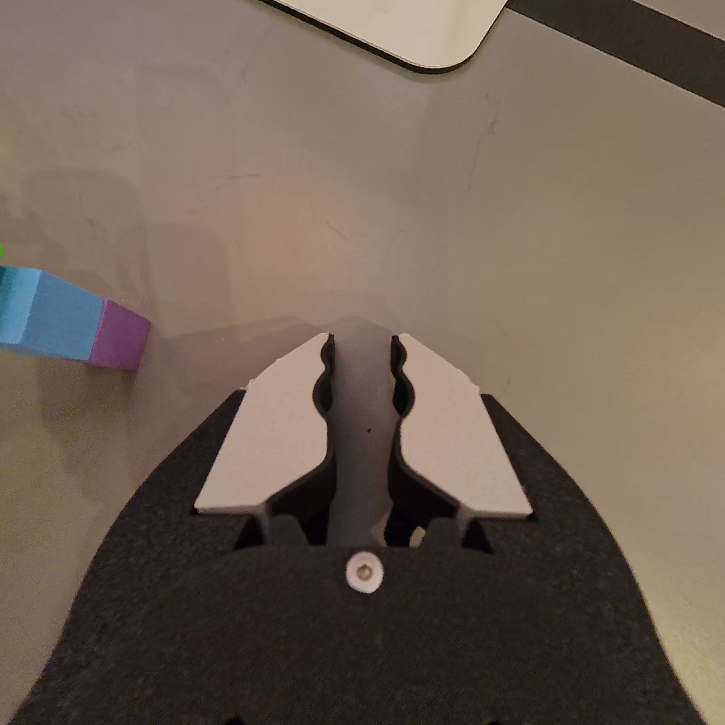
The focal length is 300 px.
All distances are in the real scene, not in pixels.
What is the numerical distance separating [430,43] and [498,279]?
0.485 feet

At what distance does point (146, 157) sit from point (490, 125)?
0.624ft

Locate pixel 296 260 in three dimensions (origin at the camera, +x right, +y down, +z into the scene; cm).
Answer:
(-3.4, -5.2, 15.5)

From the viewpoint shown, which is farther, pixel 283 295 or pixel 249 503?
pixel 283 295

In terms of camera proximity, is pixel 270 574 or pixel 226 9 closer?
pixel 270 574

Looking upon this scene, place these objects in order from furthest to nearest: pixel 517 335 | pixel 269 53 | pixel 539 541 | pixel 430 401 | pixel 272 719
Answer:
pixel 269 53 > pixel 517 335 > pixel 430 401 > pixel 539 541 > pixel 272 719

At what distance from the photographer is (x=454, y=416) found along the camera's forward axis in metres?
0.085

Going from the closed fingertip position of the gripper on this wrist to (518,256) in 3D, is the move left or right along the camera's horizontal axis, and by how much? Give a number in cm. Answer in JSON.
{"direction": "right", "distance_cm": 8.0}

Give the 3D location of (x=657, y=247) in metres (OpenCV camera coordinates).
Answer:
(0.153, -0.059, 0.158)

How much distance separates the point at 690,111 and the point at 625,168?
58mm

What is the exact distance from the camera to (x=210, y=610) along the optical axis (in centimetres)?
4.5

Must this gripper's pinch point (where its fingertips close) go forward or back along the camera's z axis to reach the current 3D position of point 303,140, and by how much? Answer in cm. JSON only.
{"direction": "forward", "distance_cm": 2.5}

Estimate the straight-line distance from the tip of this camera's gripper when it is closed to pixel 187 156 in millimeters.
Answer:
141

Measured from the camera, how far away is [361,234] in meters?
0.158

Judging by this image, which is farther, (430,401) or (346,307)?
(346,307)

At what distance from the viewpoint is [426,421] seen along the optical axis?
8.3 cm

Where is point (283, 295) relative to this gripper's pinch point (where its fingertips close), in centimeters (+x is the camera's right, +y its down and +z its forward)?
(-4.0, -2.3, 0.8)

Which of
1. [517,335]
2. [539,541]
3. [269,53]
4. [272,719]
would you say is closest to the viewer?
[272,719]

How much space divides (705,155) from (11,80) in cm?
39.0

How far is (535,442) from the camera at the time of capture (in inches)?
3.05

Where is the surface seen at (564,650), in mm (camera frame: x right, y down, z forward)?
(28, 40, 42)

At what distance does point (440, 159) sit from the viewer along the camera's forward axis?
0.547 feet

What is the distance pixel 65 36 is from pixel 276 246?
186 millimetres

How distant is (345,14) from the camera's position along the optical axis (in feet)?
0.586

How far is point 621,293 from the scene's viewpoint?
15.3 centimetres

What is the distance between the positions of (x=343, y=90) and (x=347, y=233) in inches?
3.56

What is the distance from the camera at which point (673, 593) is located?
127mm
